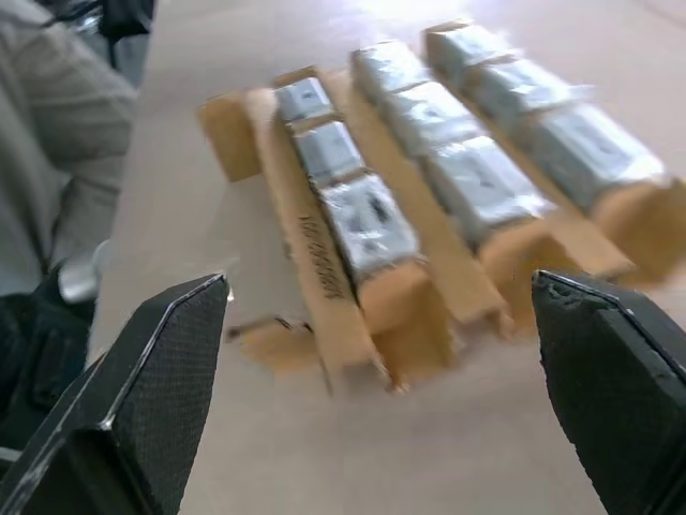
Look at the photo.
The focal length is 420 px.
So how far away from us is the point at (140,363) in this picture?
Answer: Around 6.2 cm
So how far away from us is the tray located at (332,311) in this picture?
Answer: Around 14.1 cm
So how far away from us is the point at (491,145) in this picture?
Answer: Around 17.3 cm
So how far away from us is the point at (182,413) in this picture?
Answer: Around 7.3 cm
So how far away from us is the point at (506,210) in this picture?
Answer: Around 14.7 cm
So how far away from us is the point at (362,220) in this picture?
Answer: Around 16.1 cm
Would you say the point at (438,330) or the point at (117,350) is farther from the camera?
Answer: The point at (438,330)
